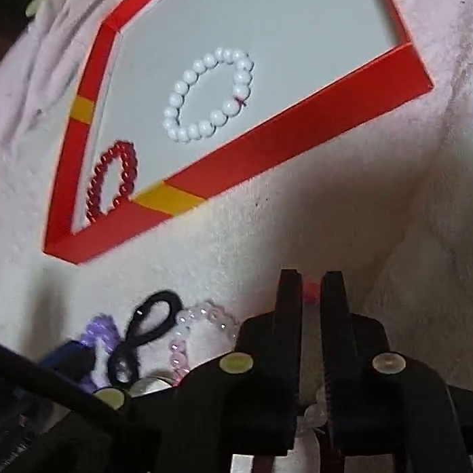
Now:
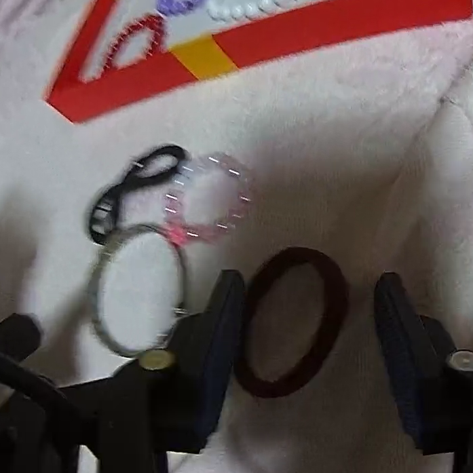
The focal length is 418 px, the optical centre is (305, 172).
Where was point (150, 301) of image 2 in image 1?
hidden
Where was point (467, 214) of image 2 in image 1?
[451, 348]
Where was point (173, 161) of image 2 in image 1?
[168, 308]
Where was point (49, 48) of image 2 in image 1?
[45, 174]
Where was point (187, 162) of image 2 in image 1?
[180, 312]
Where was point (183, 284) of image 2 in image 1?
hidden
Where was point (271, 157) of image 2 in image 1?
[252, 300]
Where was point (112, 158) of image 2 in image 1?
[118, 302]
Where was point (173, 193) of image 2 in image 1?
[176, 343]
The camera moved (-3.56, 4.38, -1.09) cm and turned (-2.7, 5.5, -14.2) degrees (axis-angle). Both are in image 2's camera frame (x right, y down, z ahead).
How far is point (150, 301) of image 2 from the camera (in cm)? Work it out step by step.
Match in image 1: hidden, so can't triangulate
Depth ≈ 17.1 cm
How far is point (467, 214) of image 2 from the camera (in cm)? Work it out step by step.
Match in image 1: (451, 348)
Lens distortion: too large to triangulate
Depth ≈ 13.6 cm
